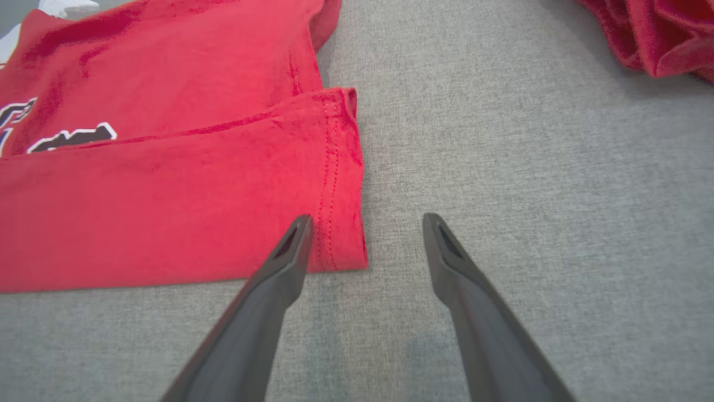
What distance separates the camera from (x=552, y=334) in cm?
10.7

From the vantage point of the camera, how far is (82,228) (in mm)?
145

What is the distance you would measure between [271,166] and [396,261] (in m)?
0.075

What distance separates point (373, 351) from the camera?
11.3 cm

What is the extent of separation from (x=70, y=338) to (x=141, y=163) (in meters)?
0.097

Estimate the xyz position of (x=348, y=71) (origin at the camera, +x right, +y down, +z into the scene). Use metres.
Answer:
(-0.005, -0.077, 0.165)

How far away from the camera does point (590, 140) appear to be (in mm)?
129

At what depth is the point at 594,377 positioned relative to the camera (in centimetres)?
10.1

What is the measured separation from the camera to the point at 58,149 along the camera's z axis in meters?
0.164

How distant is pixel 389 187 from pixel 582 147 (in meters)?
0.094

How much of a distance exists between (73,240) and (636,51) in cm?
31.2

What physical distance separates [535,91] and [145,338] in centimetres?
23.1

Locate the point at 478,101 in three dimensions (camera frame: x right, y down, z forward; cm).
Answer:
(6.5, -5.2, 14.5)

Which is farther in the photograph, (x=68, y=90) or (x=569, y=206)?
(x=68, y=90)

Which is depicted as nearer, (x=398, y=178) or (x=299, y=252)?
(x=299, y=252)

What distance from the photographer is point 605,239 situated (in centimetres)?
11.4

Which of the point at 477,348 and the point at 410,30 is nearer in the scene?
the point at 477,348

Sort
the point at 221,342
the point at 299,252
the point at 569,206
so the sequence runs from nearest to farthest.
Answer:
the point at 221,342 → the point at 299,252 → the point at 569,206

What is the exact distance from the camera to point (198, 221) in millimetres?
135

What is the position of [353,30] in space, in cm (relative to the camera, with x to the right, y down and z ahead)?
(-0.2, -11.2, 17.9)

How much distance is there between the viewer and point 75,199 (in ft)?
0.494

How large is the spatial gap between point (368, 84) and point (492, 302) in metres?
0.133

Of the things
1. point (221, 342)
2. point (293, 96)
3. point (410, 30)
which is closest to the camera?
point (221, 342)
